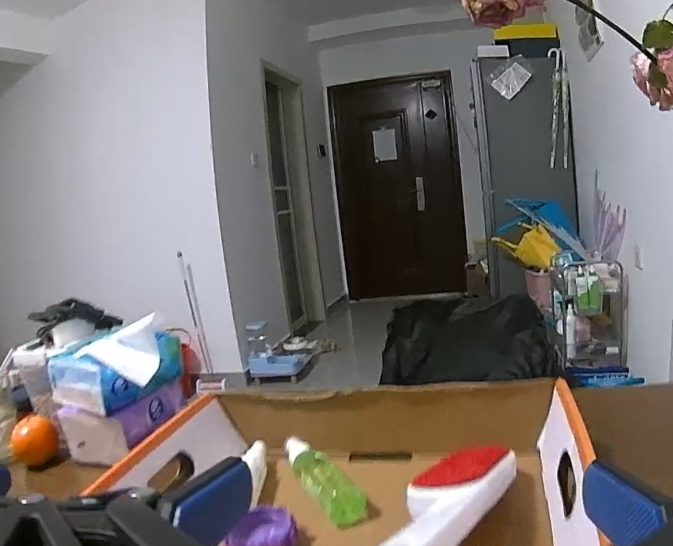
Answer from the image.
What depth does the camera see the spot at pixel (66, 403) at? Roughly is fine.
Answer:
Depth: 0.5 m.
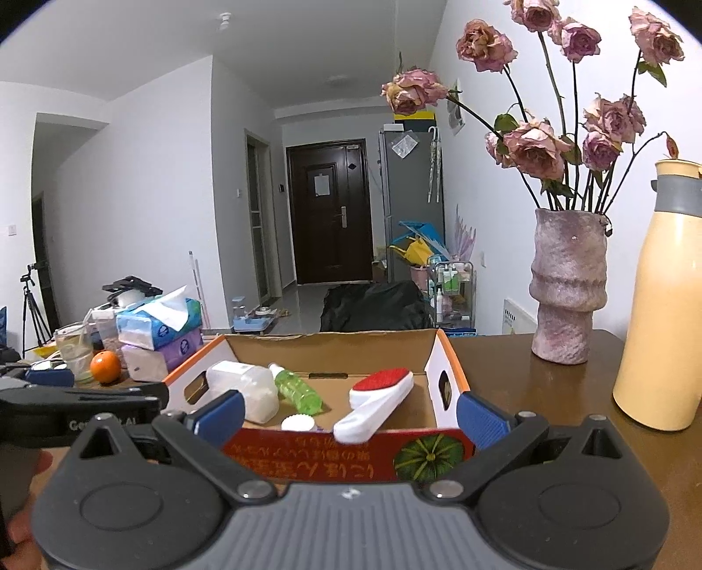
What depth does the camera see the spot at pixel (496, 92) at? Roughly is fine.
Answer:
Depth: 1.1 m.
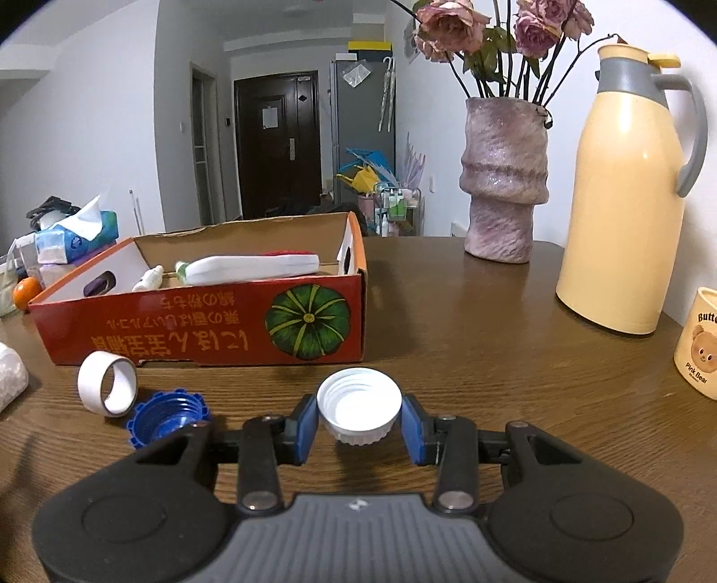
What depth does the camera see the spot at pixel (131, 176) at? Roughly is fine.
Answer:
Depth: 2.1 m.
